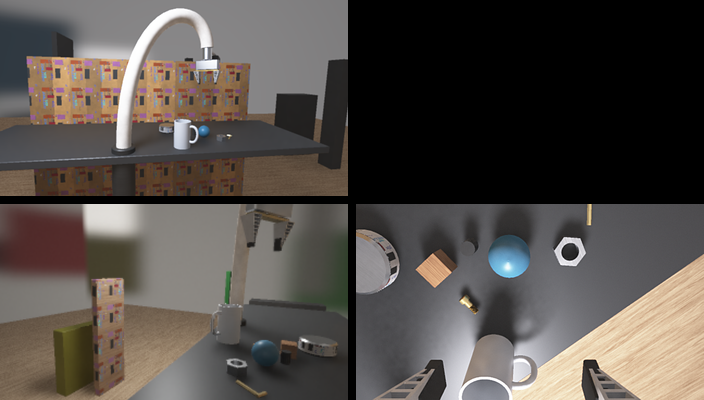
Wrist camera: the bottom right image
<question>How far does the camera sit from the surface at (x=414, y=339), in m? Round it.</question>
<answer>0.41 m.</answer>
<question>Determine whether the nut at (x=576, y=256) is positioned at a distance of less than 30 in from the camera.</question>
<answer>Yes.</answer>
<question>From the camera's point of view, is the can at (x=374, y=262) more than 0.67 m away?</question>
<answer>No.</answer>
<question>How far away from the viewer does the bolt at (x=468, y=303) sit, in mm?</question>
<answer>376 mm.</answer>
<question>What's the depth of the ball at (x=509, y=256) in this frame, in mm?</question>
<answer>307 mm.</answer>
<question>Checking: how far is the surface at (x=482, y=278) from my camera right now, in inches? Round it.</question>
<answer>15 in.</answer>
